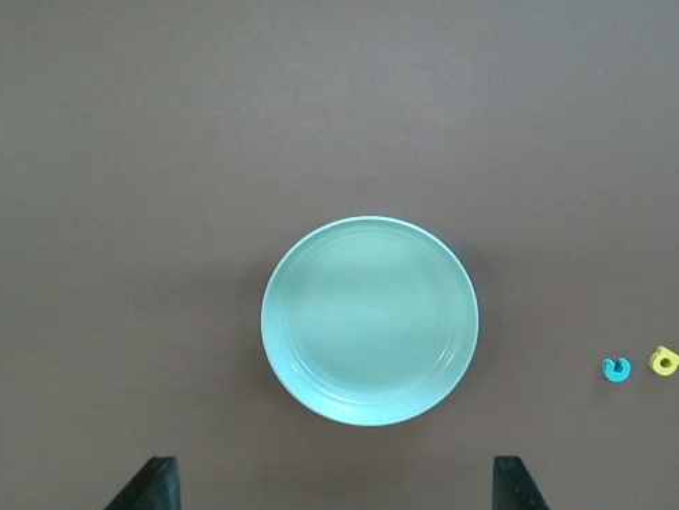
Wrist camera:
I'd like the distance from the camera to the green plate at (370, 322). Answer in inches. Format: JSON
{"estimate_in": 19.9}
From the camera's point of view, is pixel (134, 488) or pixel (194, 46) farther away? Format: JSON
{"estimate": "pixel (194, 46)"}
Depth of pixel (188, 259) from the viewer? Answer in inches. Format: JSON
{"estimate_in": 20.0}
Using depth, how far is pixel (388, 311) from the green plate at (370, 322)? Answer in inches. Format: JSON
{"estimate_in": 0.8}
